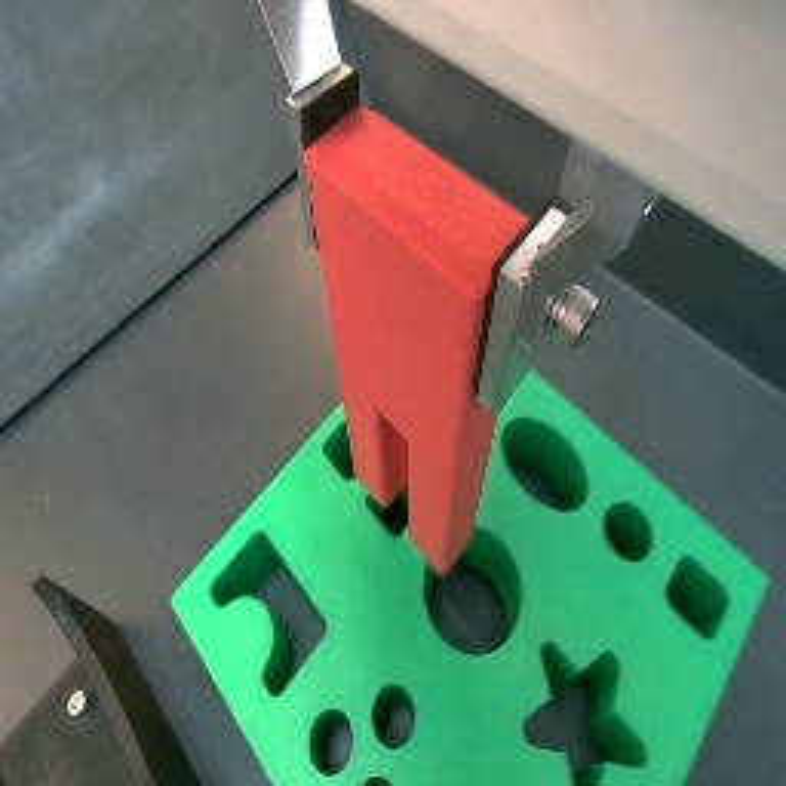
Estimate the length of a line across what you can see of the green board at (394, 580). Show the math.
Real size ~ 31.2 cm
Edges: (188, 580), (766, 580)
Apparent size = 766 - 188 = 578 px
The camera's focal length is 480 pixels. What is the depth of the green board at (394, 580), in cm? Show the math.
Distance from the camera = focal length * real size / apparent size = 480 * 31.2 / 578 = 25.9 cm
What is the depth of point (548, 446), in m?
0.308
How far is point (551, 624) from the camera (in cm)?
24.7
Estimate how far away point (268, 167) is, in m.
0.466
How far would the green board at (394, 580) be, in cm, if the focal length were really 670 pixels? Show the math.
Distance from the camera = focal length * real size / apparent size = 670 * 31.2 / 578 = 36.2 cm
